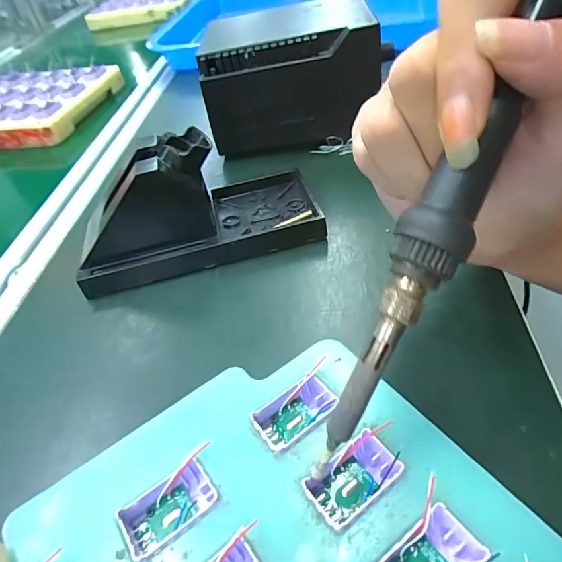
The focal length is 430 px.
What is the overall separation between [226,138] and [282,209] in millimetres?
103

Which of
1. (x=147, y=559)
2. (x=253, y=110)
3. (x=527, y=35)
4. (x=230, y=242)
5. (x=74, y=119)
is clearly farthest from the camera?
(x=74, y=119)

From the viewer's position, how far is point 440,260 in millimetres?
122

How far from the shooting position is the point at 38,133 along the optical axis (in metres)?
0.47

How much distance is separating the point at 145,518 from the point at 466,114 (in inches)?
6.57

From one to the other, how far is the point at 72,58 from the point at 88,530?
114.4 cm

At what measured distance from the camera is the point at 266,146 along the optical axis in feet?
1.21

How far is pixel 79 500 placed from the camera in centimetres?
15.0

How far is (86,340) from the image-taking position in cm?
27.2

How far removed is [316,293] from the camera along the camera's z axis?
0.819 feet

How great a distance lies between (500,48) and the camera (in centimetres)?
11.3

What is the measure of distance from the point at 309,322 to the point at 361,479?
96mm

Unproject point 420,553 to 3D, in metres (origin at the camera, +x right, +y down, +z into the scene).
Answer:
(0.044, 0.085, 0.134)

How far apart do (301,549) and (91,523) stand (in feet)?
0.23

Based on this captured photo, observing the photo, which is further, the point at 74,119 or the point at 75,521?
the point at 74,119

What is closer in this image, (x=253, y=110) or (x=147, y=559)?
(x=147, y=559)

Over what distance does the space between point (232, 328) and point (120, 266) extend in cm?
8.6

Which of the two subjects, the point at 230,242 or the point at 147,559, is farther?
the point at 230,242

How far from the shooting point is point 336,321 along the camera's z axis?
0.762 ft

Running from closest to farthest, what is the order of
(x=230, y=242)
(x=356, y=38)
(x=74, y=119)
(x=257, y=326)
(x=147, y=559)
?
(x=147, y=559), (x=257, y=326), (x=230, y=242), (x=356, y=38), (x=74, y=119)

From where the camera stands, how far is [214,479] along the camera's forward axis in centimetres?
15.1

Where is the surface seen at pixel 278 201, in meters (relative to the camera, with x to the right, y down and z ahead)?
(-0.002, -0.057, 0.308)

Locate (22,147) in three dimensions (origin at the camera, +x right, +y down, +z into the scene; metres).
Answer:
(-0.294, -0.153, 0.488)
